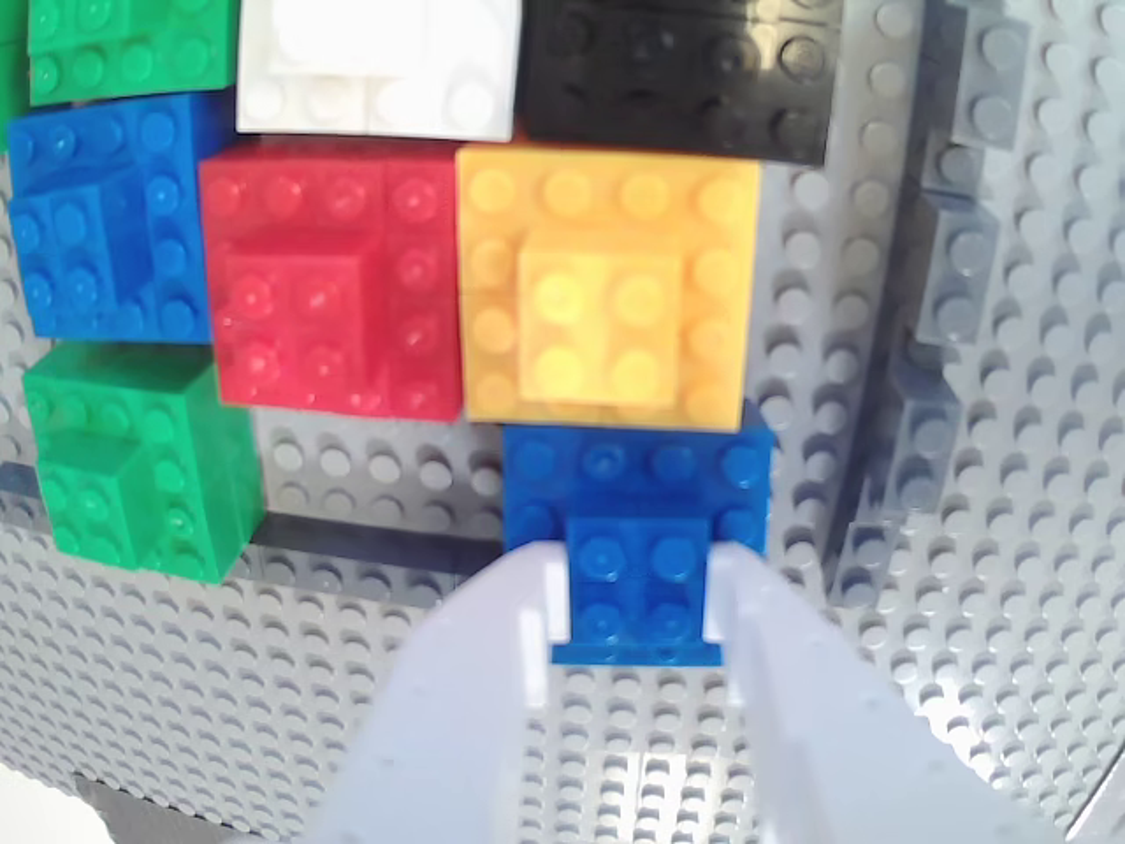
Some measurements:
I'm wondering whether the orange brick at (607, 291) is less wide than 8 cm. Return a boolean. True
Which one is deeper in the image, the orange brick at (607, 291) or the blue brick at (637, 502)? The blue brick.
How far does the baseplate at (985, 582) sit from the blue brick at (637, 502)? Approximately 6.9 cm.
